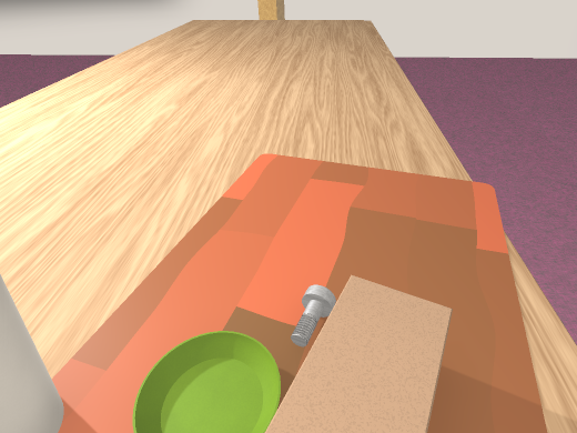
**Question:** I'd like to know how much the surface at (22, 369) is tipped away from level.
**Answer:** Roughly 84 degrees

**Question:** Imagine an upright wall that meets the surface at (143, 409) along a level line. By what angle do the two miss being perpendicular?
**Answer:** Roughly 56 degrees

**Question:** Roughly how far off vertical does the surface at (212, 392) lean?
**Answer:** Roughly 90 degrees

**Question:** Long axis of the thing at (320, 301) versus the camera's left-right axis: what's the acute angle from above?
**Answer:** Roughly 65 degrees

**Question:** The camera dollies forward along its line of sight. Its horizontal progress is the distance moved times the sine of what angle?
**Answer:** Roughly 54 degrees

